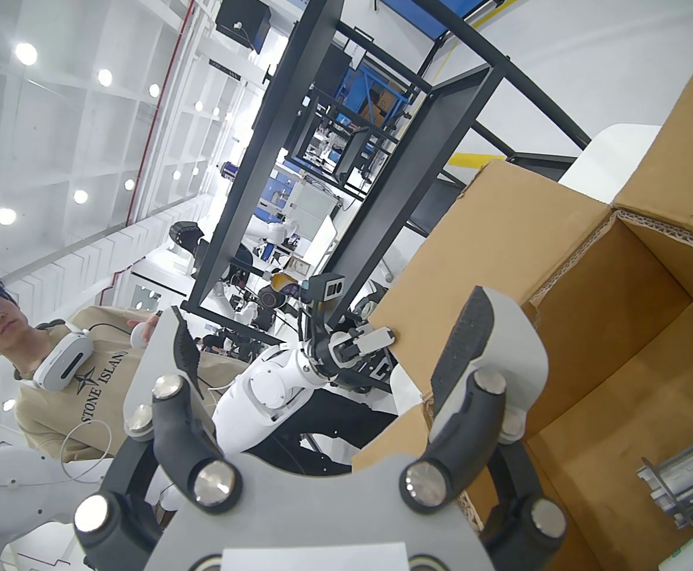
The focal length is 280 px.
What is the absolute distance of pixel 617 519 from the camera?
9.26 inches

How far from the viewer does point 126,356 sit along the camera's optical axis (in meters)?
0.76

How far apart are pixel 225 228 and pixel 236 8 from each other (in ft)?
12.61

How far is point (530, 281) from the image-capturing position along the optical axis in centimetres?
23.7

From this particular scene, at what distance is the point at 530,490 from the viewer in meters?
0.07

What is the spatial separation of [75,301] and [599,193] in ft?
18.41

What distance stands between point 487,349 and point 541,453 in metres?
0.34

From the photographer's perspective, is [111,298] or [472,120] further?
[111,298]

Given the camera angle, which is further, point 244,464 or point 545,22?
point 545,22

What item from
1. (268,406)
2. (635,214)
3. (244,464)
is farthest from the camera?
(268,406)

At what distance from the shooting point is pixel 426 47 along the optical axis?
2969 millimetres

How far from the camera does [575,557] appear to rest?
222 mm

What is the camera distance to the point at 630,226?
20.0cm

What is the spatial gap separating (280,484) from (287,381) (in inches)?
15.95

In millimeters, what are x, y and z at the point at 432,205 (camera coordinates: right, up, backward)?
(477, 433, -1578)

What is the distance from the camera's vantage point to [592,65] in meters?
1.17

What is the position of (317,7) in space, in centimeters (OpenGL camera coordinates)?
(-4.9, 47.2, -44.1)

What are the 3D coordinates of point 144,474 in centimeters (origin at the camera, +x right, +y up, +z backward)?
(-5.2, -4.9, -7.0)

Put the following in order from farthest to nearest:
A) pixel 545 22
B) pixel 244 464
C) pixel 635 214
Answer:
pixel 545 22 > pixel 635 214 > pixel 244 464

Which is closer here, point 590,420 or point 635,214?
point 635,214

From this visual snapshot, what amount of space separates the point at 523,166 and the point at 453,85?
0.36 m

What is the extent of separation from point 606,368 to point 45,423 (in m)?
1.16

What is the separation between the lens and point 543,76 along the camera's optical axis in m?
1.43
